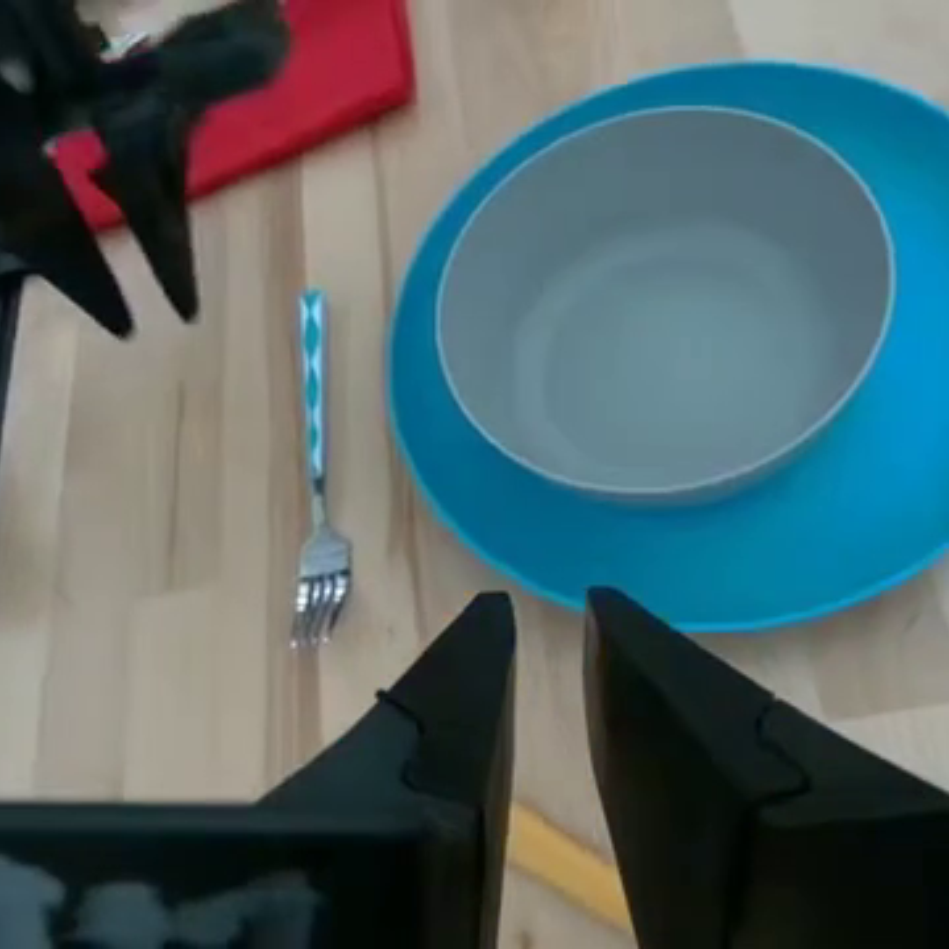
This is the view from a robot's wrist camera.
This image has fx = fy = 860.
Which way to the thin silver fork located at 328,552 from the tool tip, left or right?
left
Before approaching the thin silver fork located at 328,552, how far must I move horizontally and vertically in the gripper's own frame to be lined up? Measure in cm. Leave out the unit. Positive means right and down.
-6.9, 10.2
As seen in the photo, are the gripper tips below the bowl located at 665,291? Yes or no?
yes
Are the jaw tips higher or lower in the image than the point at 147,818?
higher
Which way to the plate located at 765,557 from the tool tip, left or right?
right
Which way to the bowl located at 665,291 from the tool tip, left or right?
right
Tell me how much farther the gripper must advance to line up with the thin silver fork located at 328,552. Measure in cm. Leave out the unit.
23.6
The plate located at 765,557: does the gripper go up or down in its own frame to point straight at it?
down
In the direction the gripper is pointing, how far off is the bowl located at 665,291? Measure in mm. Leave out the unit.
269
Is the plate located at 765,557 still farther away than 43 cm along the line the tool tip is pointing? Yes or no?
no
